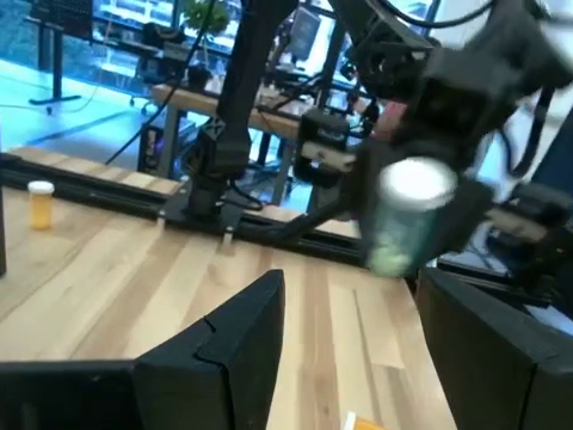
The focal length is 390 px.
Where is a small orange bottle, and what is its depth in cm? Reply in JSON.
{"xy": [39, 186], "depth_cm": 49.7}
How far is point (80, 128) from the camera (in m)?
3.33
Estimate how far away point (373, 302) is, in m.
0.58
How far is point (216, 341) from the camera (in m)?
0.07
